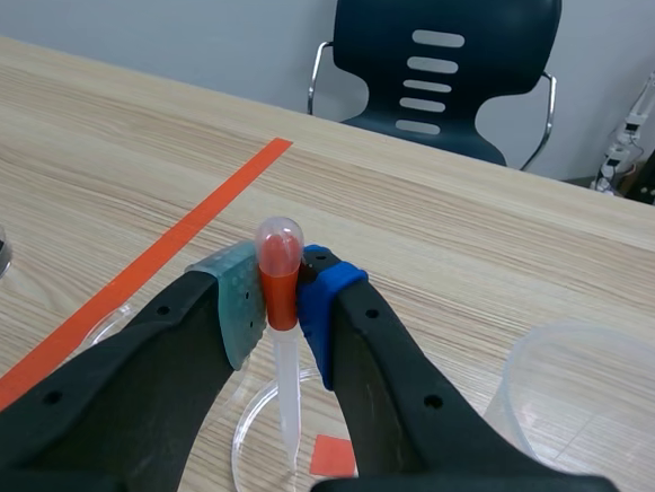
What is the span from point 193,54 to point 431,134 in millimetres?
600

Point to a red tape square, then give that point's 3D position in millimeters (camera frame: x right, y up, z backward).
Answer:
[332,455], at (2, -102, -213)

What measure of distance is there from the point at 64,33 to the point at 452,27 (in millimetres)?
848

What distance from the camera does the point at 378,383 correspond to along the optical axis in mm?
72

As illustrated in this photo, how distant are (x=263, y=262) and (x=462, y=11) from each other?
3.200 feet

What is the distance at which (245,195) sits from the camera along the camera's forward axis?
1.197ft

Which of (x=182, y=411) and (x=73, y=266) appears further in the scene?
(x=73, y=266)

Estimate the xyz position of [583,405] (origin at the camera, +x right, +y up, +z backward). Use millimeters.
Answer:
(102, -64, -174)

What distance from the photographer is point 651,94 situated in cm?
134.2

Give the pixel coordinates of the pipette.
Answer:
(283, 371)

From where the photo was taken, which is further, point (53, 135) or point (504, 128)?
point (504, 128)

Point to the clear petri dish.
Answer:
[245, 439]

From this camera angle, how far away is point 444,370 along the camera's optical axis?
25.6 centimetres

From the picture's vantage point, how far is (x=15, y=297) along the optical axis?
26.8 centimetres

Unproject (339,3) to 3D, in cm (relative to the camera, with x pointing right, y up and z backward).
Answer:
(2.6, 50.3, -91.7)

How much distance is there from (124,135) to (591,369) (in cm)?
41.9

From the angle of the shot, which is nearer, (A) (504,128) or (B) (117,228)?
(B) (117,228)

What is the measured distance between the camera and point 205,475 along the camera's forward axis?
0.20 meters

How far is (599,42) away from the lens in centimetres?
124.1

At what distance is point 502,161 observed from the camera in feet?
3.38
